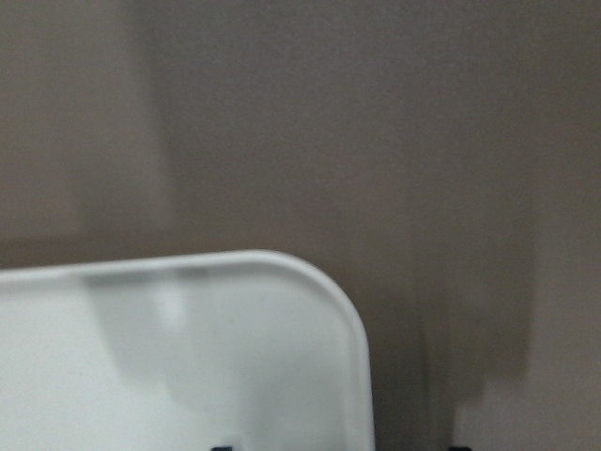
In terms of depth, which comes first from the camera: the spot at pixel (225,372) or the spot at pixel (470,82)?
spot at pixel (470,82)
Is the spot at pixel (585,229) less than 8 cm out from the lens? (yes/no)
no
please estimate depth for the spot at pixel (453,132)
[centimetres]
13.5
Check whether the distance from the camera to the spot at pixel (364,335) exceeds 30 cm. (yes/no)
no
